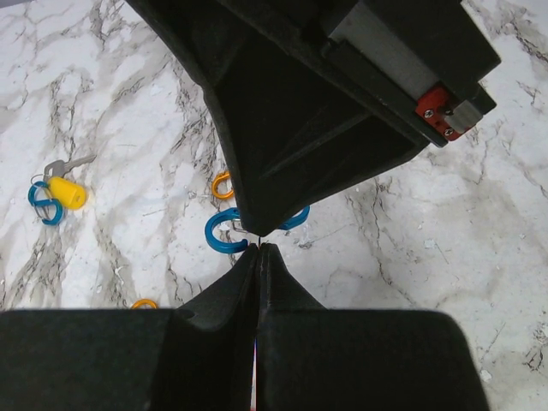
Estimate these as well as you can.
> What depth does the camera see point [497, 319] at? Round it. Spell it out.
Twenty centimetres.
> What depth does the camera see point [185, 203] at? Round it. Spell it out.
Twenty-eight centimetres.
> What depth does the camera see point [85, 378] at? Round it. Spell it out.
Three centimetres.
> What depth does the camera see point [92, 176] at? Round it. Spell it out.
Thirty-one centimetres.
